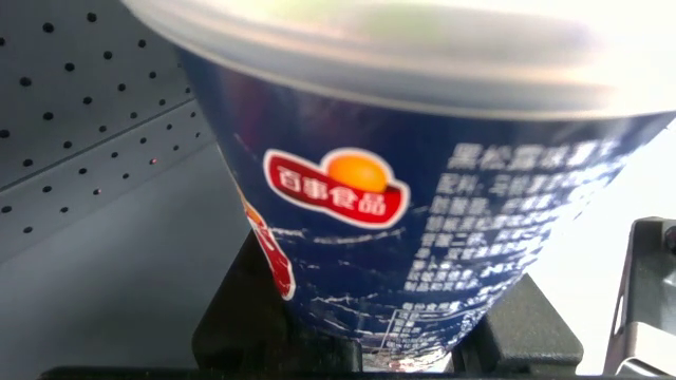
From where the picture was taken, the spot at pixel (80, 205) is about 10.6in away.
The 3D distance between the spot at pixel (37, 309) and the spot at pixel (38, 167) comes to 4.8in.
The scene depth at the spot at pixel (37, 309) is 10.6in.
